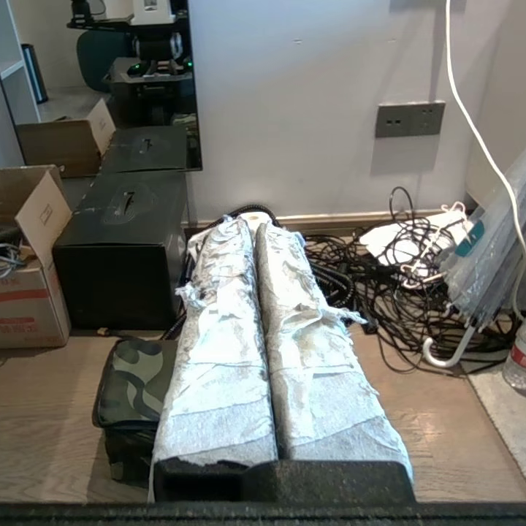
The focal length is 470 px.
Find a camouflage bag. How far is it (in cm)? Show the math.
Pixel: (139, 362)
Edge pixels: (113, 477), (144, 340)
Apparent span = √((144 - 113)² + (477 - 340)²) = 140 px
Real span ≈ 24.1 cm
Distance = focal length · real span / apparent span = 470 · 24.1 / 140 = 80.9 cm
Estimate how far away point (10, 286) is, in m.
1.01
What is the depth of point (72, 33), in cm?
252.2
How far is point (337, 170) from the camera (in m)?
1.34
